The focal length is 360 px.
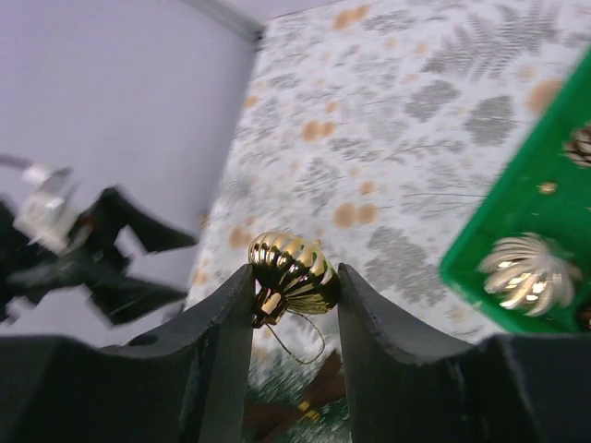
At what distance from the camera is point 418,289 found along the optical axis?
44.8 centimetres

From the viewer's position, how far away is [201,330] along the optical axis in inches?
3.11

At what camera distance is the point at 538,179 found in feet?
1.18

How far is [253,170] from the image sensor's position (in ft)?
2.44

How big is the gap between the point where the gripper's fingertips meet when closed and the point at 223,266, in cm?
63.3

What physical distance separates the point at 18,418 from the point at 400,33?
61.4cm

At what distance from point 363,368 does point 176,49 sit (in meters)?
0.84

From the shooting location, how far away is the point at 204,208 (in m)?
0.90

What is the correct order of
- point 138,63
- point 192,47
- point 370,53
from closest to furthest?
point 370,53, point 138,63, point 192,47

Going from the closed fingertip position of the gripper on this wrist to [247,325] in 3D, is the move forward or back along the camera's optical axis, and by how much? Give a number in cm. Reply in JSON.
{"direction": "back", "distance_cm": 3.1}

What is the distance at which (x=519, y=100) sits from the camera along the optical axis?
15.77 inches

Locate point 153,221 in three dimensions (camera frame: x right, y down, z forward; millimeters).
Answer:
(-184, -6, 456)

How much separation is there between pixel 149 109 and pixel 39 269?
1.569 feet

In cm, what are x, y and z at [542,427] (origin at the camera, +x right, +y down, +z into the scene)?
(1.9, 1.6, 2.9)

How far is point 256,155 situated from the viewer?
0.74m

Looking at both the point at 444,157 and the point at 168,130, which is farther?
the point at 168,130

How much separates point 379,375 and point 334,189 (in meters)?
0.52

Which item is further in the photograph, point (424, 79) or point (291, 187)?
point (291, 187)

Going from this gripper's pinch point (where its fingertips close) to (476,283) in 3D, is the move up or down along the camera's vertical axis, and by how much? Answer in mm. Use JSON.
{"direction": "down", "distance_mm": 38}

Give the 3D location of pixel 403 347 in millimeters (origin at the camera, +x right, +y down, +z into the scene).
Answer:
(18, 22, 64)

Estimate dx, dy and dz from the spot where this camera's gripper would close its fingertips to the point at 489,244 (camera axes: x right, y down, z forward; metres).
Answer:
(0.201, 0.000, 0.226)

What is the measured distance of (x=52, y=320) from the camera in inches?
29.50

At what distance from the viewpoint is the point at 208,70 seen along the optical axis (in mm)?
824

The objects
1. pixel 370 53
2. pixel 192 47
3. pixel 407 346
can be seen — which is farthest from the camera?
pixel 192 47

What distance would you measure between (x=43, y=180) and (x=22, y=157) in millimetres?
398

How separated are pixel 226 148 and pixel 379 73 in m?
0.47

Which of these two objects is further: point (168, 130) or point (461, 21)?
point (168, 130)
